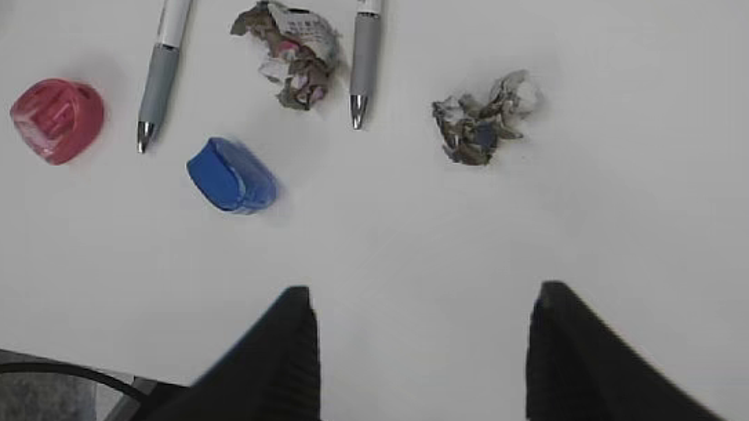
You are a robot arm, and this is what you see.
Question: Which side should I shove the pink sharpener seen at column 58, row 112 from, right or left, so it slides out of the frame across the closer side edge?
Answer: right

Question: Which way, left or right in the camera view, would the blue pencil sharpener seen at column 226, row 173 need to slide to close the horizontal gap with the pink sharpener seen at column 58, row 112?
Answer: left

